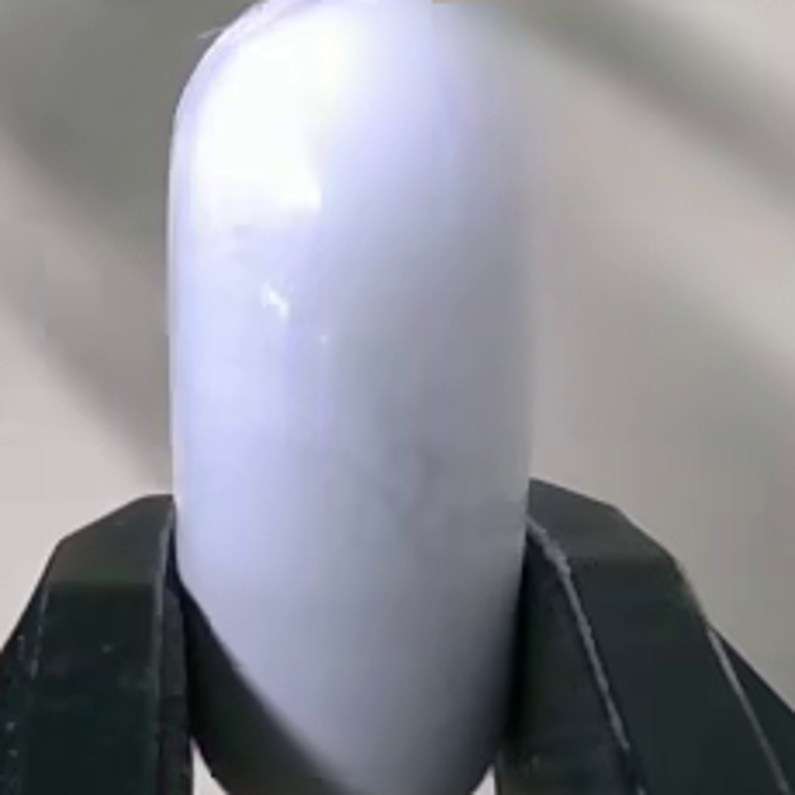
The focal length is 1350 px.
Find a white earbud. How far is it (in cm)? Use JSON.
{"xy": [354, 426], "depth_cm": 7.2}
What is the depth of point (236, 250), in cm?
7.3
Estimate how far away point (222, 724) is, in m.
0.077
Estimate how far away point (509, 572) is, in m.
0.078
